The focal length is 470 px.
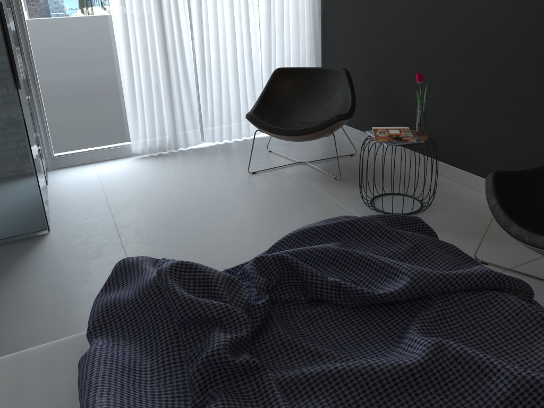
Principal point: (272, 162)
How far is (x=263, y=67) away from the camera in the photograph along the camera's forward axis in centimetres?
424

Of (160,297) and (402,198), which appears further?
(402,198)

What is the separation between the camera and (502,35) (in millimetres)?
2640

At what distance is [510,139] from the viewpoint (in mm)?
2717

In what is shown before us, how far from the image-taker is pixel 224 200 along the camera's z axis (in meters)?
3.05

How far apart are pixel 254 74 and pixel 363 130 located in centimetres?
109

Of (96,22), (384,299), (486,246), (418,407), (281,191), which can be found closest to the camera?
(418,407)

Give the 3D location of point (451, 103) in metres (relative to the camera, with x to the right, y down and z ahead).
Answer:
(1.18, -0.38, 3.08)

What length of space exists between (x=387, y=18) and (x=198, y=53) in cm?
156

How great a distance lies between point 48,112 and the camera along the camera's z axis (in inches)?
145

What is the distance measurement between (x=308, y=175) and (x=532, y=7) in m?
1.71

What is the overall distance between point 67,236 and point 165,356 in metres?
1.97

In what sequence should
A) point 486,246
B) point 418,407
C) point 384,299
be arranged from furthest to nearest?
1. point 486,246
2. point 384,299
3. point 418,407

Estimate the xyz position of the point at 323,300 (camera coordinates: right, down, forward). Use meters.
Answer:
(0.12, 0.33, 1.12)

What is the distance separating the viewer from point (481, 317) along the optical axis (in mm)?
1006

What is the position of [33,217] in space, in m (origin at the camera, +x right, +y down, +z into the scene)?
(-1.35, 0.32, 2.67)

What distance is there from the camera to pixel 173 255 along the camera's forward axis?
7.94 ft

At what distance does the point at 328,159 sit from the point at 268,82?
0.77 meters

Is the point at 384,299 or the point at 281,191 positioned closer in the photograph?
the point at 384,299

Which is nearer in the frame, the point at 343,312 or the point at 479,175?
the point at 343,312

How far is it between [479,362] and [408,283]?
21cm

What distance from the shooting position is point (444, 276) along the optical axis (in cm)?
104

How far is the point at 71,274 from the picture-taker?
229cm
